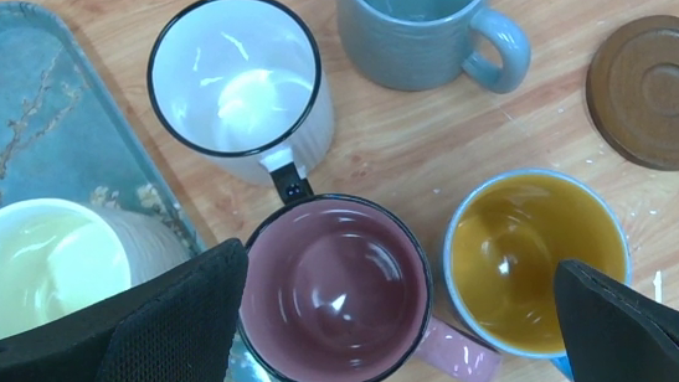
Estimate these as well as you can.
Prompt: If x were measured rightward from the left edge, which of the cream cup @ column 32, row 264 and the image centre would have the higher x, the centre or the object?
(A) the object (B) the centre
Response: B

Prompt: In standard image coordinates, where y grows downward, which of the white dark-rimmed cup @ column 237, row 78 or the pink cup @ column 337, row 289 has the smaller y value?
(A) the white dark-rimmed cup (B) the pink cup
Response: A

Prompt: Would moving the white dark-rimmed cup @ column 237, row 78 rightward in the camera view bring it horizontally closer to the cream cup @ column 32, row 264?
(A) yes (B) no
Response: B

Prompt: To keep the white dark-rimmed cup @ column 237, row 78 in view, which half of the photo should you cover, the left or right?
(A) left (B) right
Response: B

